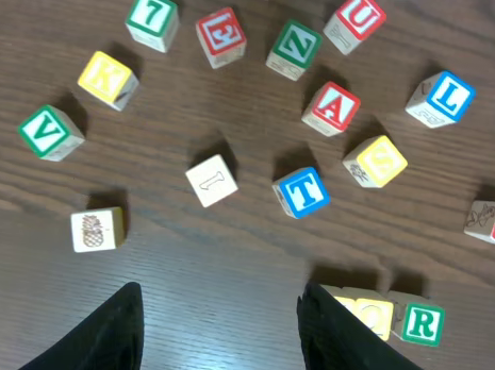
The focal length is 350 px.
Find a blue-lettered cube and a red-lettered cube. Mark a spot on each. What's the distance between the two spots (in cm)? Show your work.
Blue-lettered cube: pixel (302, 195), depth ≈ 26.1 cm
Red-lettered cube: pixel (219, 30), depth ≈ 26.0 cm
Difference across the image ≈ 13.9 cm
Depth difference = 26.1 - 26.0 = 0.1 cm
Distance = √(difference across the image² + depth difference²) = √(13.9² + 0.1²) = 13.9 cm
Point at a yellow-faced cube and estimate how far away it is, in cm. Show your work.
Pixel: (108, 80)
Edges: (86, 66), (131, 94)
Span in the image = √((131 - 86)² + (94 - 66)²) = 53 px
Real span ≈ 3.8 cm
Depth = focal length × real span / span in the image = 350 × 3.8 / 53 = 25.1 cm
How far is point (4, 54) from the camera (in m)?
0.286
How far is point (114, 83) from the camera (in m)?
0.257
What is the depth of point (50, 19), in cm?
28.7
